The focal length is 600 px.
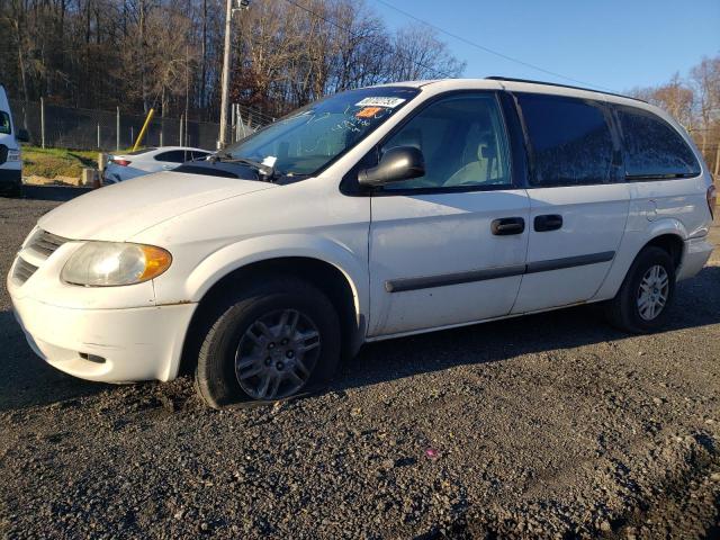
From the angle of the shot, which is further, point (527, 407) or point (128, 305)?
point (527, 407)

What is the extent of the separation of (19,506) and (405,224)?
7.38 ft

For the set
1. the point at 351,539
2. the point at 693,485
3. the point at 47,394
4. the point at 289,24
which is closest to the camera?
the point at 351,539

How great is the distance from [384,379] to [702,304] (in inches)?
167

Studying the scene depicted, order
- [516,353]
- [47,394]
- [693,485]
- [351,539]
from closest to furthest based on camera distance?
[351,539] < [693,485] < [47,394] < [516,353]

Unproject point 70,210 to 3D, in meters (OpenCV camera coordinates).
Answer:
(-1.61, -0.33, 3.35)

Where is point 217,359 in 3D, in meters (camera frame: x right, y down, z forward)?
(-0.72, 0.45, 3.02)

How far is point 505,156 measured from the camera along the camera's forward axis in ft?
12.9

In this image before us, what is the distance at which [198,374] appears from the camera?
3.07 meters

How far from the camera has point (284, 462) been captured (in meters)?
2.68

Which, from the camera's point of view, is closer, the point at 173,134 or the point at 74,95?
the point at 173,134

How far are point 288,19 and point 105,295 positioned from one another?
42378mm

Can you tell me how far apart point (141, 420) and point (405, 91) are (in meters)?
2.46

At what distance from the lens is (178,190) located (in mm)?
3258

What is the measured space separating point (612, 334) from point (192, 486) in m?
3.75

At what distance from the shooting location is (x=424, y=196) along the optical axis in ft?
11.5

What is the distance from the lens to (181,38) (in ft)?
147

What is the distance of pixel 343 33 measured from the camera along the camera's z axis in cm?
4338

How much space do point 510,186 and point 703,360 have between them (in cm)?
206

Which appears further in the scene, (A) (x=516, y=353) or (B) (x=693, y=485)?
(A) (x=516, y=353)

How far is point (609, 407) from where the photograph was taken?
3490mm

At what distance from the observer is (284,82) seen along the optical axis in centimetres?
4428

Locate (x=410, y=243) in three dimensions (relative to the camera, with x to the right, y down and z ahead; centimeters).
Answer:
(29, -15, 345)
